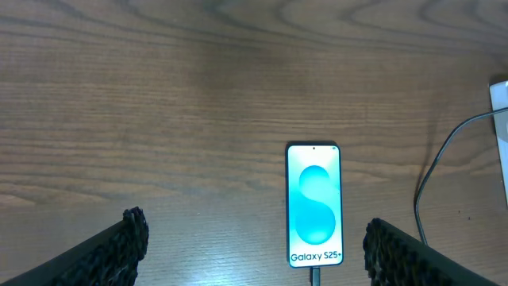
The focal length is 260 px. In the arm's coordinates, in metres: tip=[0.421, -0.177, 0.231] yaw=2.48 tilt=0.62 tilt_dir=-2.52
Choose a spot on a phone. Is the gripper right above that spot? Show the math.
Phone: pixel (313, 156)
Going straight down, the gripper lands at: (217, 194)
Offset right in the picture ≈ 0.122 m
Offset up in the picture ≈ 0.051 m
Picture right, in the arm's axes = (cos(yaw), sin(yaw)) = (cos(2.48), sin(2.48)) = (-0.789, 0.614)
Picture up, in the arm's axes = (-sin(yaw), cos(yaw)) = (-0.614, -0.789)
Move = offset right * picture right + offset up * picture up = 0.122 * (-0.789, 0.614) + 0.051 * (-0.614, -0.789) = (-0.128, 0.035) m
Goal = tip + move = (0.421, -0.177) + (-0.128, 0.035) = (0.293, -0.142) m
Length of the move = sqrt((-0.128)^2 + 0.035^2) = 0.133 m
Lined up (within 0.02 m)? 0.133 >= 0.02, so no
